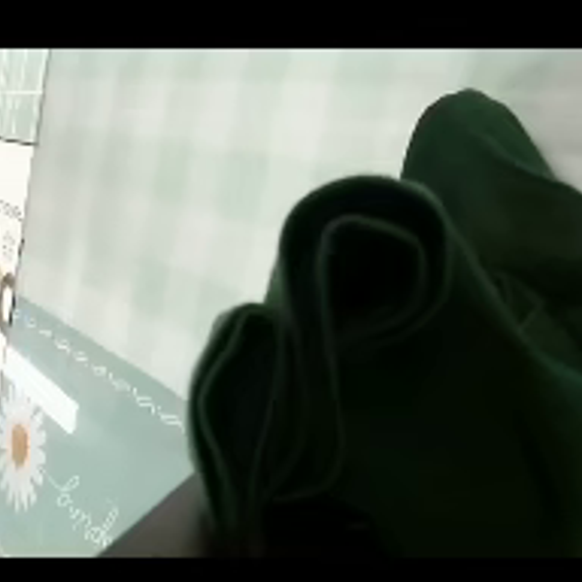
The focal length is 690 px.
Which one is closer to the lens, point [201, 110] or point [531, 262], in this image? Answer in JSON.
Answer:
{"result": "point [531, 262]"}
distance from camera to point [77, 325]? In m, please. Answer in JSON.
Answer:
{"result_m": 0.550}
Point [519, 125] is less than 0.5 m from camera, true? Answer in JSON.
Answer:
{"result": true}
